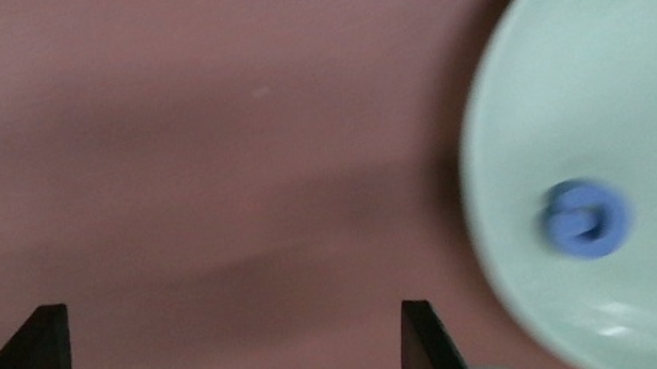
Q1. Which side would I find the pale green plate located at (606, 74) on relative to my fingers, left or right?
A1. right

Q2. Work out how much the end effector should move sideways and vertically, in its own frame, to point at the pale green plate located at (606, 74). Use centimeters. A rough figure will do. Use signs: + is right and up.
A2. [14, 7]

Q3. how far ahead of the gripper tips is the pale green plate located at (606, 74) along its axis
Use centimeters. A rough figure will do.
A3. 6

